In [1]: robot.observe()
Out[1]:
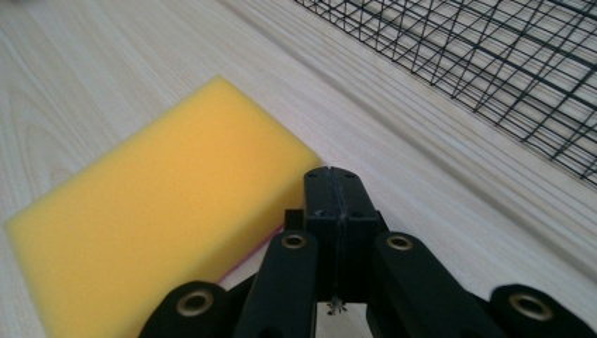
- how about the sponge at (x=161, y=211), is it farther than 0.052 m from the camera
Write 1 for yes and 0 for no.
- 1
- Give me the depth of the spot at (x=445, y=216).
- 0.133 m
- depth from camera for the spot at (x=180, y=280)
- 0.103 m
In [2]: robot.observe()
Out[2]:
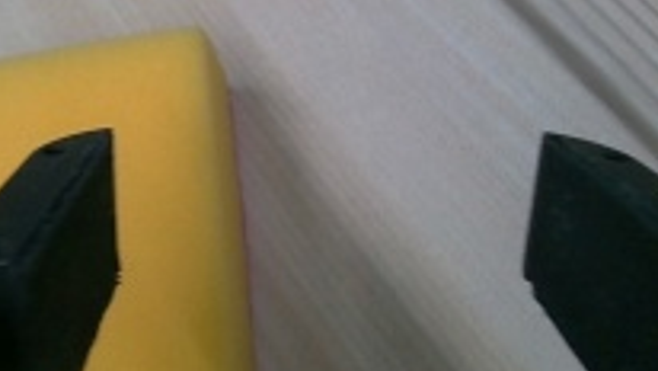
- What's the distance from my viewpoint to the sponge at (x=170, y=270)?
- 0.121 m
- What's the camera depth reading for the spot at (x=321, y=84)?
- 0.160 m
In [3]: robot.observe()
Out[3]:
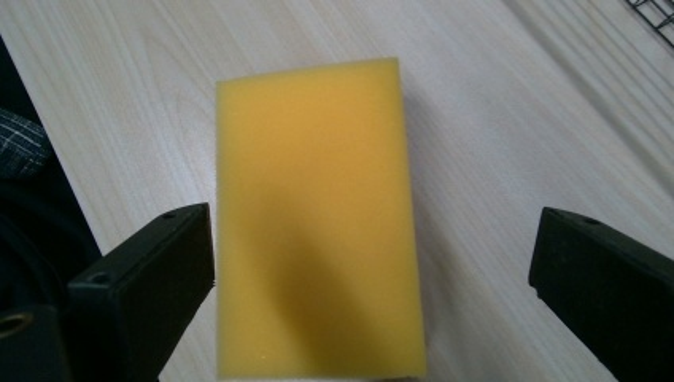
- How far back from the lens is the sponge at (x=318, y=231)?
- 0.115 m
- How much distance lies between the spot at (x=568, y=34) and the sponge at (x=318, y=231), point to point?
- 0.135 m
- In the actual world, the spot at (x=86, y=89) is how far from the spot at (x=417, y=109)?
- 0.168 m
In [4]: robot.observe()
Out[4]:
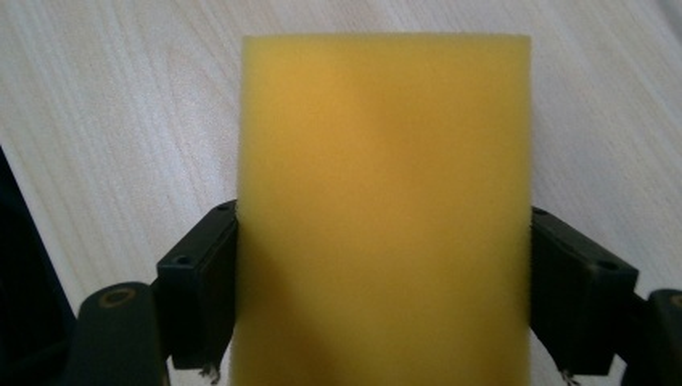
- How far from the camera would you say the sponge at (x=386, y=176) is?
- 0.075 m
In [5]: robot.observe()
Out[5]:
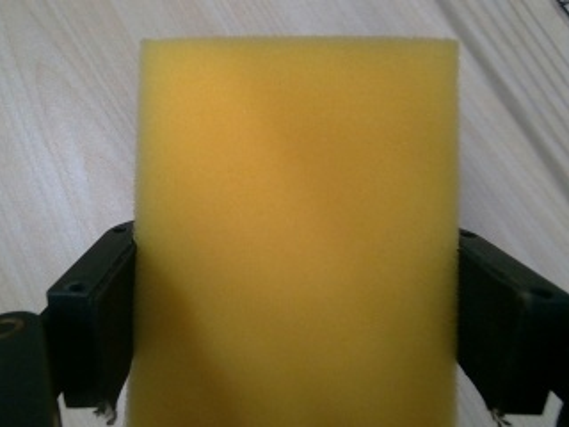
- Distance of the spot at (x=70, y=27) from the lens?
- 0.150 m
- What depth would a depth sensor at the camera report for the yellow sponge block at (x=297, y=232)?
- 0.076 m
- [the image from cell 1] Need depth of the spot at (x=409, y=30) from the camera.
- 0.188 m
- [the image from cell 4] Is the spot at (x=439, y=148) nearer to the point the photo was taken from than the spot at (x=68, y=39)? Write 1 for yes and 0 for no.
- 1
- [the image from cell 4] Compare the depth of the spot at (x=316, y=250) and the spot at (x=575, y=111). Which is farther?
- the spot at (x=575, y=111)
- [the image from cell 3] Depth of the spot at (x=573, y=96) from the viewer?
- 0.141 m
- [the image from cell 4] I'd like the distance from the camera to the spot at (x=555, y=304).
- 0.073 m
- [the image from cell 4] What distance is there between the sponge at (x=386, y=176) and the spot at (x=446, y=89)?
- 0.023 m
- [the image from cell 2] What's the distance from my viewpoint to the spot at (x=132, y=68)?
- 0.131 m
